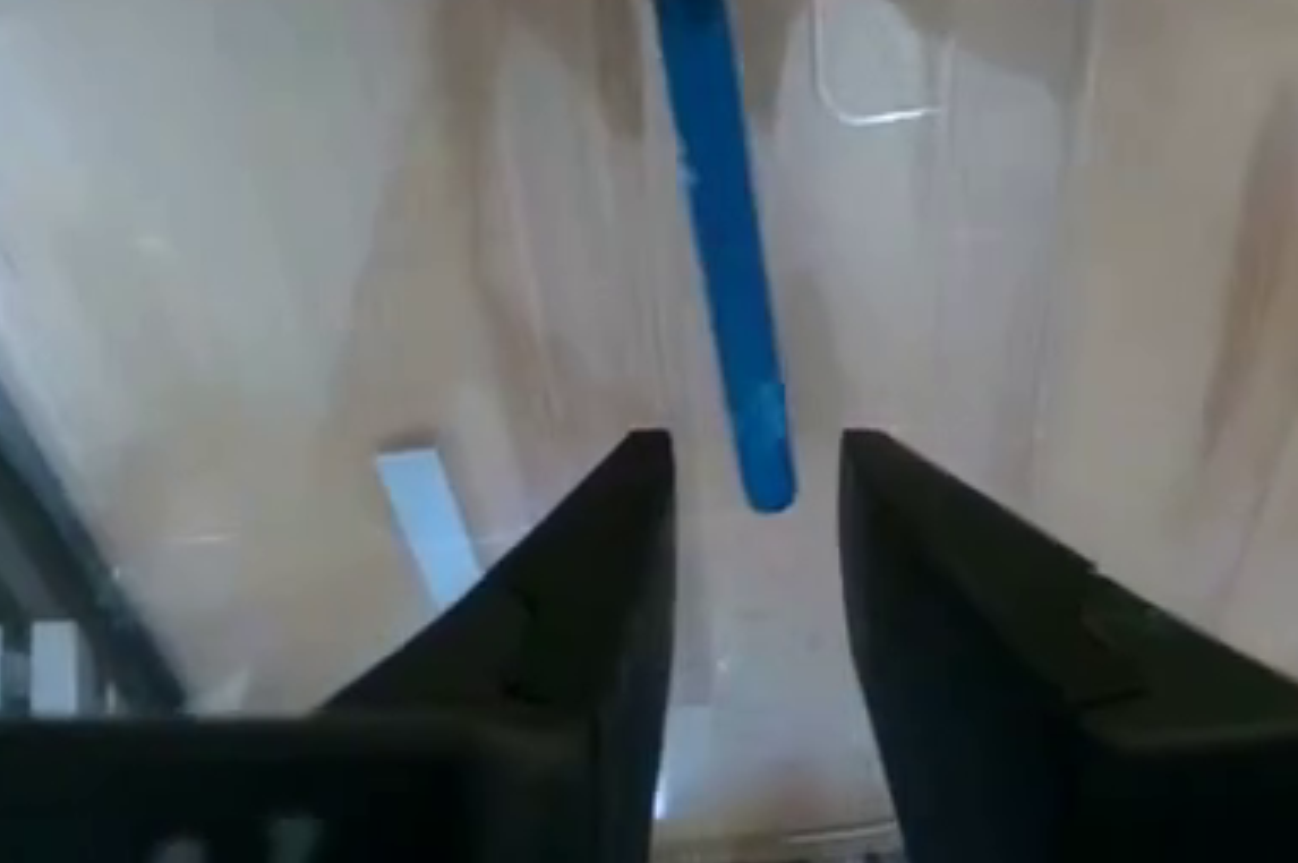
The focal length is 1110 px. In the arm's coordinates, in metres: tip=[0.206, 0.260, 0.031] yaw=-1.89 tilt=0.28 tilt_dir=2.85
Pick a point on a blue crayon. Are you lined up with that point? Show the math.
Blue crayon: at (711, 188)
Going straight down, the gripper lands at: (755, 262)
Error right in the picture ≈ -0.006 m
Error up in the picture ≈ 0.011 m
Picture right, in the arm's axes = (cos(yaw), sin(yaw)) = (cos(-1.89), sin(-1.89)) = (-0.314, -0.949)
Picture up, in the arm's axes = (-sin(yaw), cos(yaw)) = (0.949, -0.314)
Move = error right × picture right + error up × picture up = -0.006 × (-0.314, -0.949) + 0.011 × (0.949, -0.314) = (0.012, 0.002) m
New position = tip + move = (0.206, 0.260) + (0.012, 0.002) = (0.218, 0.262) m
Length of the move = √(0.012² + 0.002²) = 0.012 m
Lined up (within 0.02 m)? 0.012 < 0.02, so yes
